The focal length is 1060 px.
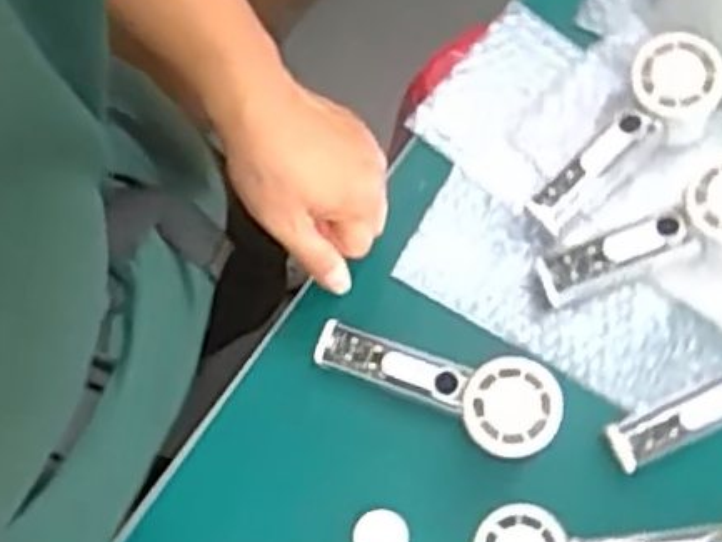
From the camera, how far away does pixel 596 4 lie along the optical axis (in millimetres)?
727

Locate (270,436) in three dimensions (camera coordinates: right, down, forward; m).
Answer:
(-0.057, 0.106, 0.680)

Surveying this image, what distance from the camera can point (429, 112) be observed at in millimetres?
729

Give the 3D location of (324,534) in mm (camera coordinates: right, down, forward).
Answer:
(-23, 165, 666)

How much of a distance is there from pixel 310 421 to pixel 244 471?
0.052 m

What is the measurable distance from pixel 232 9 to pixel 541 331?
0.976ft

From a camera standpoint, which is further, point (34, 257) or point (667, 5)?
point (667, 5)

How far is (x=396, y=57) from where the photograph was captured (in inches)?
67.38

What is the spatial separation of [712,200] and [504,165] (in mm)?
141

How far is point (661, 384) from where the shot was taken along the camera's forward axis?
0.676m

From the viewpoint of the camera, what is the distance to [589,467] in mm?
666

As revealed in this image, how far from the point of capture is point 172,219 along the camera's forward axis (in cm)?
56.4

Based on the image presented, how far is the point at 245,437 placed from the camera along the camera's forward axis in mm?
680

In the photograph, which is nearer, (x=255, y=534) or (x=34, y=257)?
(x=34, y=257)

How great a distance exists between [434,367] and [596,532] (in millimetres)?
144

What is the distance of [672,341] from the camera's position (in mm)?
680

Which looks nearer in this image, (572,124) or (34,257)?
(34,257)

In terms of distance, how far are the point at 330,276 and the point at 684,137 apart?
0.856ft

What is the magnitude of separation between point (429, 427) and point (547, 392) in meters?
0.088

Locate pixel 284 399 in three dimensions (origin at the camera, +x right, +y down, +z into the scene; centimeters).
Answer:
(-4.9, 8.3, 68.4)

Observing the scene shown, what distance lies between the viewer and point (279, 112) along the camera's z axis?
56.0 cm
